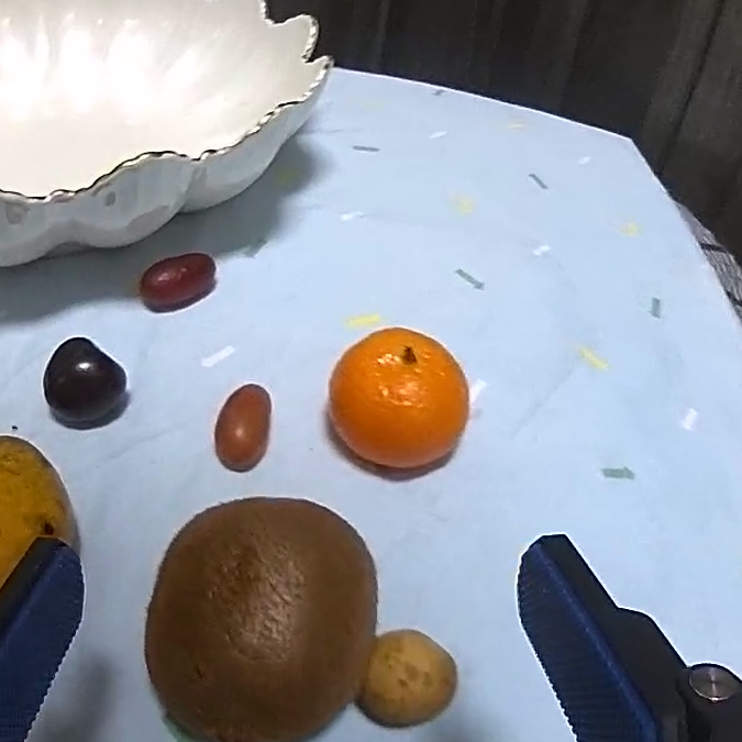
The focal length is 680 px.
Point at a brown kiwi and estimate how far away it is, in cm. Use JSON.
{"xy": [263, 621], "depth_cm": 13.6}
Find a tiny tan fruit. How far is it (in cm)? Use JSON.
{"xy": [406, 676], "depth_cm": 15.1}
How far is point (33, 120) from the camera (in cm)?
37.2
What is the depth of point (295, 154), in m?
0.361
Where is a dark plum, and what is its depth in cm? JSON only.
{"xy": [84, 381], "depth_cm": 21.5}
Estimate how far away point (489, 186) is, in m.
0.357
